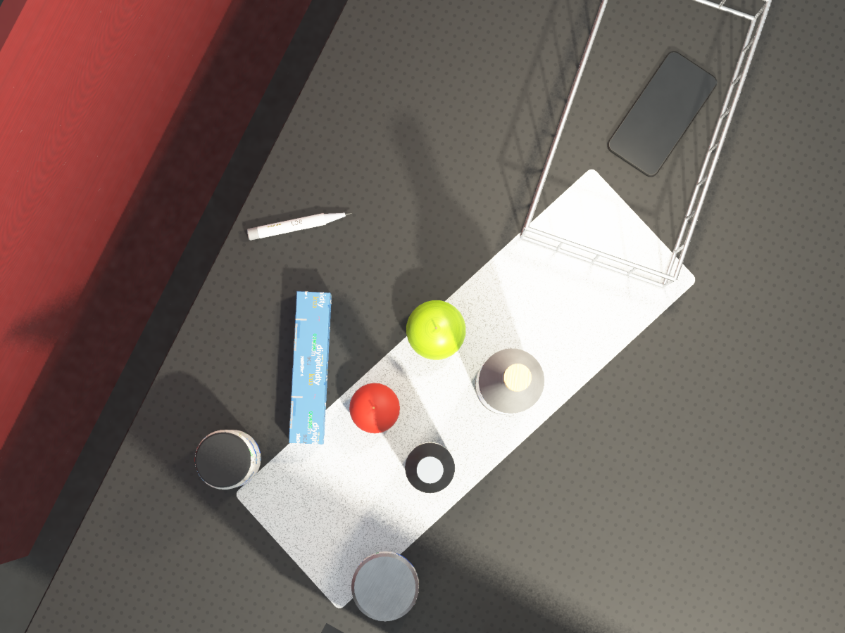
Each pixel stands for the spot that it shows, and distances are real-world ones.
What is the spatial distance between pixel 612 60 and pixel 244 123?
2.871 feet

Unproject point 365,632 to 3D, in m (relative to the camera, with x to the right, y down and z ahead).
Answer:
(-0.072, 0.403, 1.972)

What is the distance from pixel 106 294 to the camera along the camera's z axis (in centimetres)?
232.8

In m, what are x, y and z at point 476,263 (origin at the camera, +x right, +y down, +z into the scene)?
(0.070, -0.069, 2.006)

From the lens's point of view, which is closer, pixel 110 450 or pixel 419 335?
pixel 419 335

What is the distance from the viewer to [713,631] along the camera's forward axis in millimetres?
1970

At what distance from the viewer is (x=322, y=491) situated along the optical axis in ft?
6.512

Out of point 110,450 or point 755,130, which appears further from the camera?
point 110,450

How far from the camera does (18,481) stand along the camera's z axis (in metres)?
2.357

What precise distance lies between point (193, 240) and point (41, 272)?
780 millimetres

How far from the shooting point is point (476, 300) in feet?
6.568

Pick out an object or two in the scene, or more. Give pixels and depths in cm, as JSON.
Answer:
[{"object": "bottle", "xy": [429, 468], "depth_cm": 175.7}, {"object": "box", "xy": [310, 368], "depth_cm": 195.9}]

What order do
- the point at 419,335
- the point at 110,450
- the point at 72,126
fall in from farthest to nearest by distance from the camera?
the point at 110,450
the point at 419,335
the point at 72,126

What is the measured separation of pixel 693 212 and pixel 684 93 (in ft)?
0.577

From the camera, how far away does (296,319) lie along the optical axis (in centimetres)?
196.4

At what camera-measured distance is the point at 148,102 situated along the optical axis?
2049mm

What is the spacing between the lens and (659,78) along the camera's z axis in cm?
201.4

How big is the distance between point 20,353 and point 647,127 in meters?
0.871
